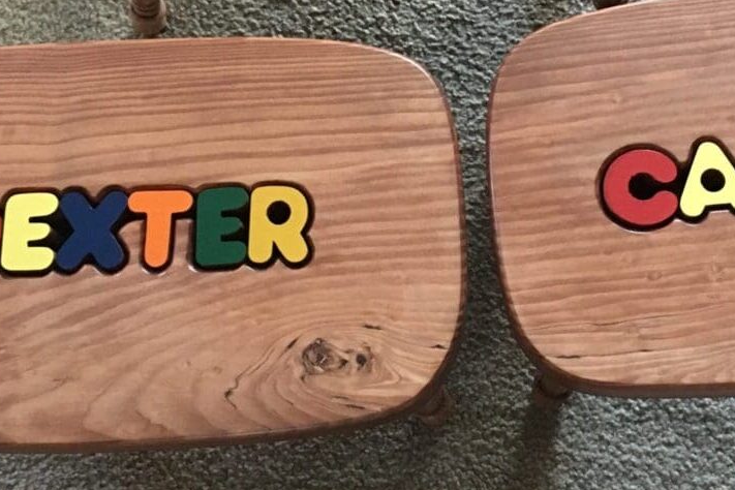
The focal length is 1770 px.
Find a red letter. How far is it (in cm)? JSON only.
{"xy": [639, 187], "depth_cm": 107.4}
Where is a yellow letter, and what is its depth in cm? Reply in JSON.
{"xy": [713, 183], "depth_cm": 107.1}
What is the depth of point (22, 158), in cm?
110.2
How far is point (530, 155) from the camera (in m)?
1.088
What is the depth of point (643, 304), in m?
1.045
